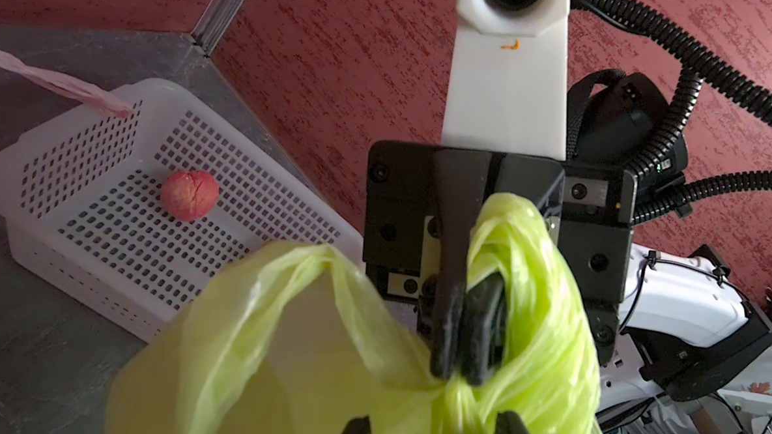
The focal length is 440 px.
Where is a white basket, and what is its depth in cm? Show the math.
Location: (84, 123)
Edges: (96, 311), (239, 130)
Size in pixels = √((239 - 96)² + (311 - 130)²) = 231 px
True size ≈ 24.9 cm
Distance from the camera = focal length · true size / size in pixels = 440 · 24.9 / 231 = 47.4 cm
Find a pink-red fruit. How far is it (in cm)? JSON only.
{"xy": [189, 195], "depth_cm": 52.8}
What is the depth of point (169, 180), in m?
0.53
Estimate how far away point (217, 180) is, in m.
0.59
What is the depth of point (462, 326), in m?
0.09
